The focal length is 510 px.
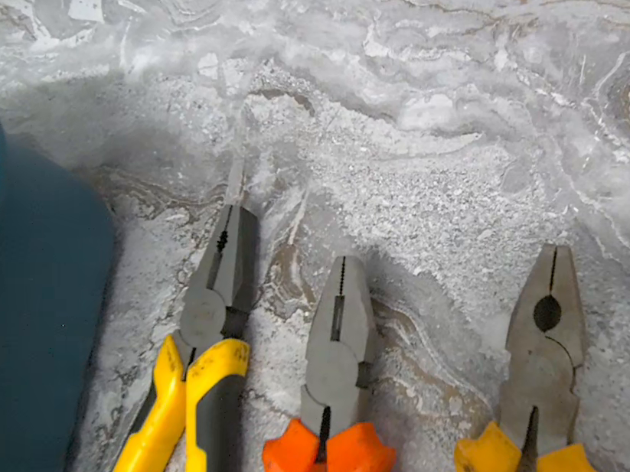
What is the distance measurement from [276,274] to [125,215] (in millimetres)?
92

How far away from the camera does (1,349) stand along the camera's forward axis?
0.699 feet

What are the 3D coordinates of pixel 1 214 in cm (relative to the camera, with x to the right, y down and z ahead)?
(-10.4, -0.7, 21.4)

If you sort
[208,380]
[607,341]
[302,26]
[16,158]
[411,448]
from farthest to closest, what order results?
[302,26] > [16,158] > [208,380] > [411,448] > [607,341]

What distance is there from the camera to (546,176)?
0.181 meters

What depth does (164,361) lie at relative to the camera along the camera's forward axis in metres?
0.214

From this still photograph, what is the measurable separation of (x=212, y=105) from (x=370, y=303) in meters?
0.136

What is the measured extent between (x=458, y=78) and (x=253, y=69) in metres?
0.105

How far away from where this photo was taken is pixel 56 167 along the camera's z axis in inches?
9.86

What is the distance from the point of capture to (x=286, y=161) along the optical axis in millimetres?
242

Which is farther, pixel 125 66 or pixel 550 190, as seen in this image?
pixel 125 66

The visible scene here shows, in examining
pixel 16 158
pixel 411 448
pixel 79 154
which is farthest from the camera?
pixel 79 154

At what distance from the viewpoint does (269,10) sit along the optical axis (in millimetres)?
278

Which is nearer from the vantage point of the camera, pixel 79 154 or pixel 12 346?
pixel 12 346

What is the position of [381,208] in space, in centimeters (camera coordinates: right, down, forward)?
(2.8, -1.1, 21.1)

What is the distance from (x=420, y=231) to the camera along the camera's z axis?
0.653 feet

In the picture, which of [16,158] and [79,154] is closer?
[16,158]

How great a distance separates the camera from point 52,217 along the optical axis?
23.5 centimetres

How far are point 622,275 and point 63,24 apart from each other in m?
0.338

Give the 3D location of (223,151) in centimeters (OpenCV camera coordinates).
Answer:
(-3.9, -3.7, 26.1)

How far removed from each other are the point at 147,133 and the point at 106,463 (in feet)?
0.473

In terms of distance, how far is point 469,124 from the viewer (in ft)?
0.668

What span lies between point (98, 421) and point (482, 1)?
0.235 meters
